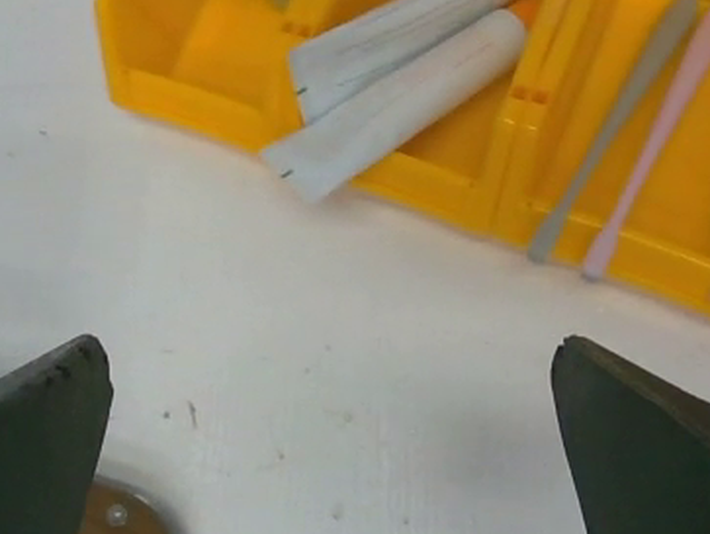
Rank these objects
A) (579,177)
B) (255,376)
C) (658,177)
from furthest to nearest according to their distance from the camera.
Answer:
(255,376) → (658,177) → (579,177)

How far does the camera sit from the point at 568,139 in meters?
0.40

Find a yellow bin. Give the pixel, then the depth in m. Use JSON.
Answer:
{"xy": [151, 45], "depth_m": 0.449}

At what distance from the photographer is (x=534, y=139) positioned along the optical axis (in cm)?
33.9

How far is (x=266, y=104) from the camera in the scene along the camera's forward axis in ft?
1.30

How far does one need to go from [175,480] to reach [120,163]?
197 mm

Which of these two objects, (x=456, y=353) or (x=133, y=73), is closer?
(x=456, y=353)

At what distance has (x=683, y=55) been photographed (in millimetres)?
398

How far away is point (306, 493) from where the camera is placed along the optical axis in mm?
401

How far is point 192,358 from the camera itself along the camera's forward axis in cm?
43.4

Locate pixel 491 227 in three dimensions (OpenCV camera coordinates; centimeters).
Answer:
(6.7, -1.9, 37.7)

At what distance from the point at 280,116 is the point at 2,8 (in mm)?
270

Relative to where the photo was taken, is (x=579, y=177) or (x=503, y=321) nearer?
(x=579, y=177)

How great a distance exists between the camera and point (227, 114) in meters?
0.42

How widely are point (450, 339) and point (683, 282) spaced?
117 millimetres

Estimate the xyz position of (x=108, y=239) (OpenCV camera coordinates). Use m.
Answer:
(-0.152, -0.017, 0.464)

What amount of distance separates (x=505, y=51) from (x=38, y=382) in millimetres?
333

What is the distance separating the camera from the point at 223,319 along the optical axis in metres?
0.43
